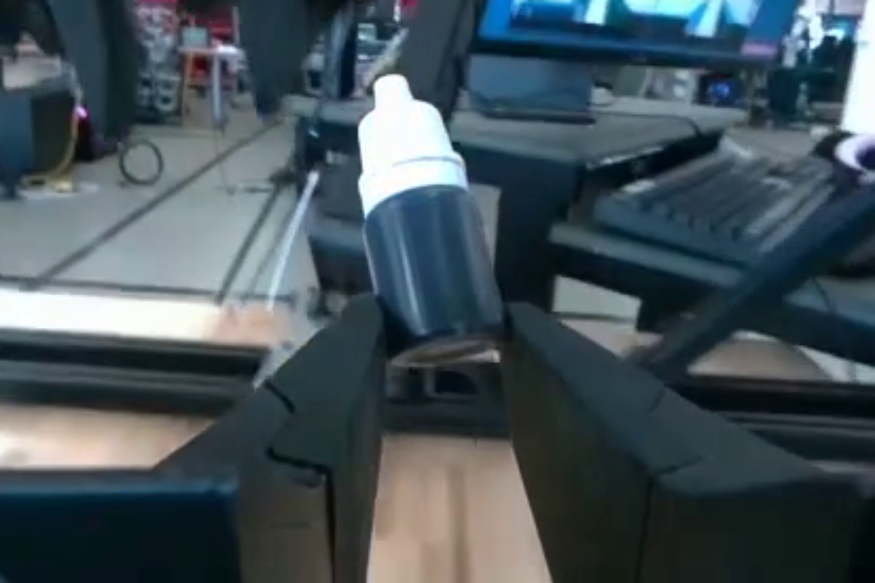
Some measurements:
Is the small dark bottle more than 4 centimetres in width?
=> Nope
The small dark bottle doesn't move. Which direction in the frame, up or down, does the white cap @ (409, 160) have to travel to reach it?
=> Down
